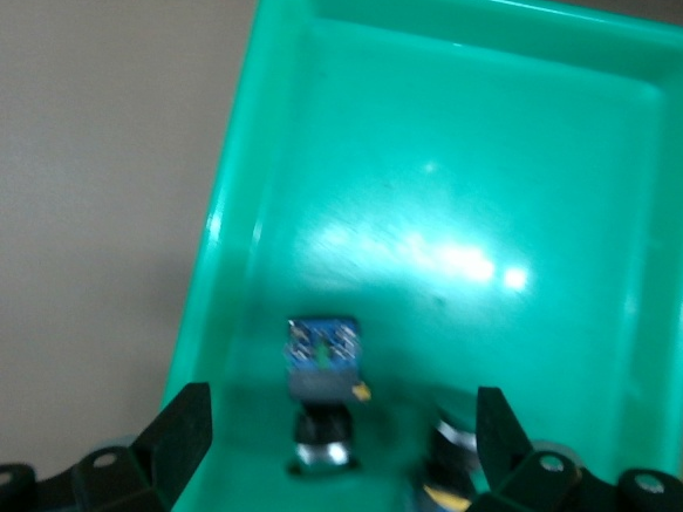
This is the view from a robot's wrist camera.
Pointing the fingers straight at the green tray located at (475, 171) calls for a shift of 6.6 cm right and 8.3 cm up.
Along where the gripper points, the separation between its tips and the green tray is 10.0 cm.
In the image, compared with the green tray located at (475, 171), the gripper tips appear lower.
